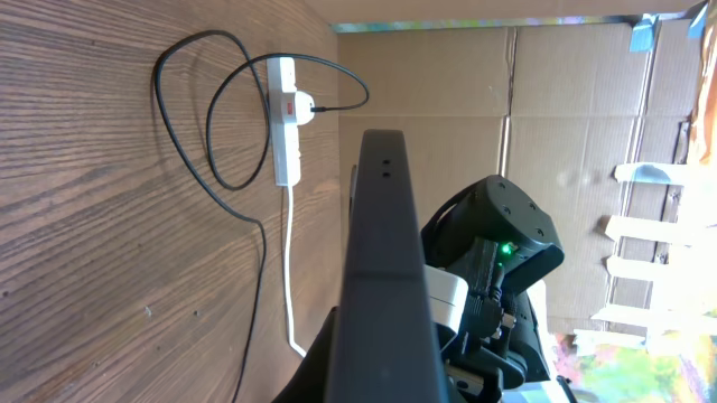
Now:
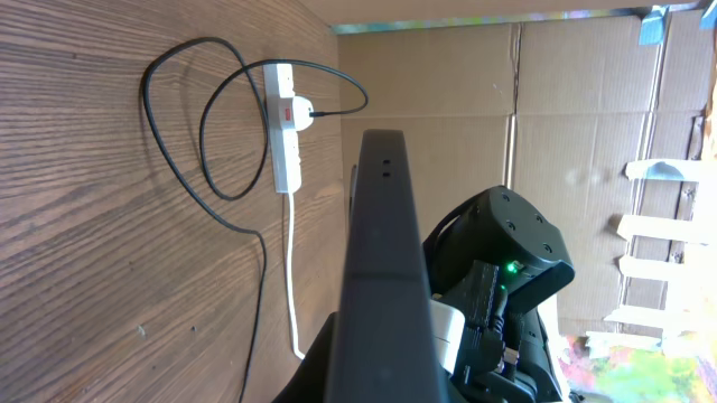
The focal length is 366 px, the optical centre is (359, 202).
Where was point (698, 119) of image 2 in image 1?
[684, 124]
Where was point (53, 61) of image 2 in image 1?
[74, 46]
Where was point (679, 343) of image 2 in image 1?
[662, 341]
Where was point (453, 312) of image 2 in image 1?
[457, 280]
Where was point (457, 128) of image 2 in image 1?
[453, 128]
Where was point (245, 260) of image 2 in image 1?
[246, 249]
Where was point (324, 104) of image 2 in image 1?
[324, 100]
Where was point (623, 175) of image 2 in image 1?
[612, 177]
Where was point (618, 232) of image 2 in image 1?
[607, 233]
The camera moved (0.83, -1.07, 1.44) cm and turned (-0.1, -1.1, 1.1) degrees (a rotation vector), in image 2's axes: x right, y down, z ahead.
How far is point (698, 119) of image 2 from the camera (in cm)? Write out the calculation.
Same point in image 1: (684, 124)
Lens distortion: small
Without the rotation = (684, 124) rotated by (0.1, 1.1, -1.1) degrees = (695, 116)
Shift in x = 695 - 698 = -3 px, too small to triangulate
Depth by eye ≈ 82.0 cm
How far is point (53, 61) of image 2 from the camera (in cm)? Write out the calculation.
Same point in image 1: (74, 46)
Lens distortion: small
Without the rotation = (74, 46) rotated by (0.1, 1.1, -1.1) degrees = (82, 53)
Shift in x = 82 - 53 = 29 px
Pixels from centre = 82 - 359 = -277 px
Depth = (focal length · move right - pixels from centre · move ahead) / shift = (366 · 0.83 - (-277) · 1.44) / 29 = (303.78 - (-398.88)) / 29 = 702.66 / 29 = 24.2 cm
